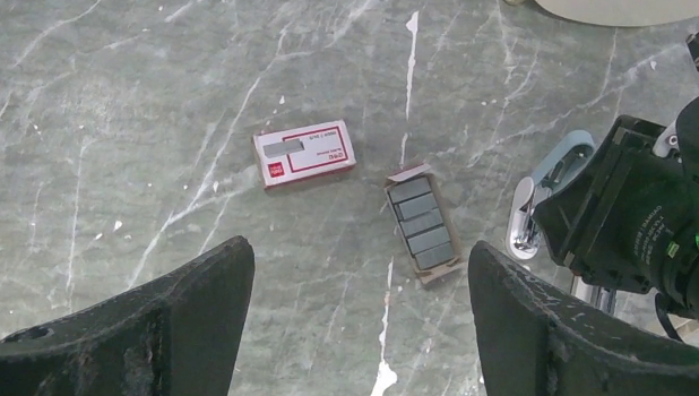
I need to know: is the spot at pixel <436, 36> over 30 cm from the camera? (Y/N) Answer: Y
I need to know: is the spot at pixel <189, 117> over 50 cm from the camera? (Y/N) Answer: N
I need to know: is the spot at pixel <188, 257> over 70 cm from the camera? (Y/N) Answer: N
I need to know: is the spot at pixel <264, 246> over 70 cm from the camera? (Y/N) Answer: N
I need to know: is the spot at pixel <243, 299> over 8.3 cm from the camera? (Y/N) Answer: Y
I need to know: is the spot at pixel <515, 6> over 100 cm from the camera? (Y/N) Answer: N
